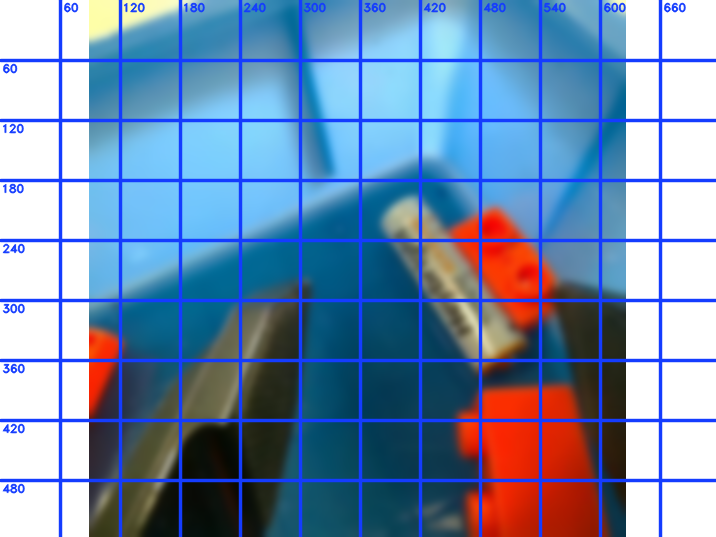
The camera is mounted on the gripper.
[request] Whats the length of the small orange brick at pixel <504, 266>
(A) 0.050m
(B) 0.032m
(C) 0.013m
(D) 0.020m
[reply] (B)
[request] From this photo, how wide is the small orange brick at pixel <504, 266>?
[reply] 0.015m
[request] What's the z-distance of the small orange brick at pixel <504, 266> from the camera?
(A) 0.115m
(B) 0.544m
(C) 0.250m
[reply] (A)
